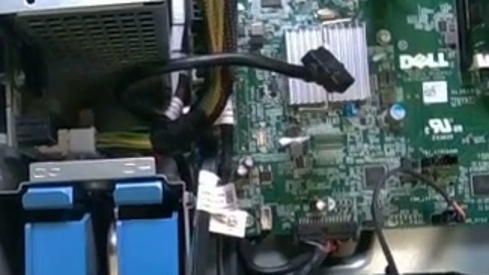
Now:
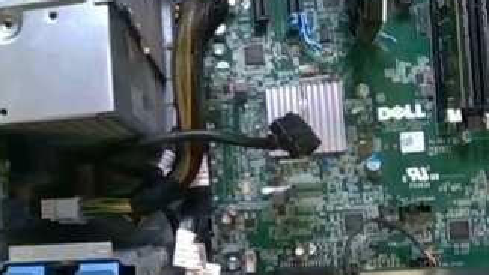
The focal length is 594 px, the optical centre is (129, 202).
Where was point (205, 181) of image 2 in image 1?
[230, 119]
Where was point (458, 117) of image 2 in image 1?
[487, 63]
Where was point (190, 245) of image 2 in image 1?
[214, 188]
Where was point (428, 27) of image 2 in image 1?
out of view
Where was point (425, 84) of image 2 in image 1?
[447, 32]
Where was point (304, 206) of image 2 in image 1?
[323, 158]
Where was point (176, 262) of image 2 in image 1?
[200, 205]
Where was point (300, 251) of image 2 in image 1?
[320, 205]
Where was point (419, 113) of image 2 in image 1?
[441, 62]
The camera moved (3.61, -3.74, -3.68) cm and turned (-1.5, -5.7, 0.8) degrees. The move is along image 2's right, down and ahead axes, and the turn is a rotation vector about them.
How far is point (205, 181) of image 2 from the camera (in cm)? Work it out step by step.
In image 1: (230, 119)
Lens distortion: small
Without the rotation = (230, 119) rotated by (1.5, 5.7, -0.8) degrees = (291, 99)
Disparity in x = 291 − 205 = 86 px
Pixels from centre = 291 − 129 = 162 px
Depth = (focal length × move right − pixels from centre × move ahead) ÷ disparity = (594 × 3.61 − 162 × (-3.68)) ÷ 86 = (2144.34 − (-596.16)) ÷ 86 = 2740.5 ÷ 86 = 31.9 cm
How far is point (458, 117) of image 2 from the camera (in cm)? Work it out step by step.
In image 1: (487, 63)
Lens distortion: small
Without the rotation = (487, 63) rotated by (1.5, 5.7, -0.8) degrees = (574, 30)
Disparity in x = 574 − 458 = 116 px
Pixels from centre = 574 − 129 = 445 px
Depth = (focal length × move right − pixels from centre × move ahead) ÷ disparity = (594 × 3.61 − 445 × (-3.68)) ÷ 116 = (2144.34 − (-1637.6)) ÷ 116 = 3781.94 ÷ 116 = 32.6 cm
